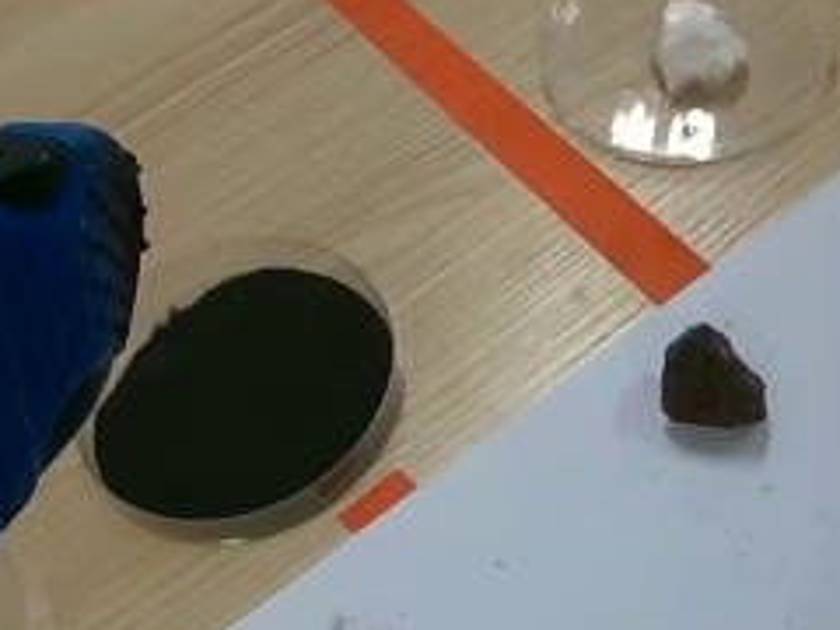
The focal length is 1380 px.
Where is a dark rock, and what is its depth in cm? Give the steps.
Pixel: (712, 390)
Edge pixels: (714, 327), (714, 425)
Size in the image = 425 - 327 = 98 px
Real size ≈ 2.4 cm
Distance from the camera = focal length × real size / size in the image = 1380 × 2.4 / 98 = 33.8 cm
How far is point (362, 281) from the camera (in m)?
0.39
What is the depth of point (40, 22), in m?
0.49
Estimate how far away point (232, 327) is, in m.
0.39
